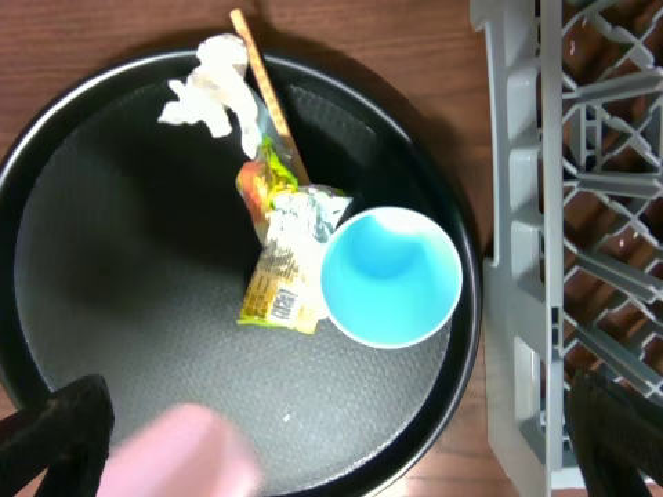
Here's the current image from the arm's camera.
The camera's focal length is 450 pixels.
The side of the image the chopstick at <252, 60> must move toward to reach the light blue cup at <390, 268> is the right.
Which way the light blue cup at <390, 268> moves to reach the round black tray at <119, 246>, left or right in the image: left.
The vertical direction in the image that takes the gripper toward the chopstick at <252, 60> is up.
Along the image's vertical axis, the light blue cup at <390, 268> is displaced from the chopstick at <252, 60> in this direction: down.
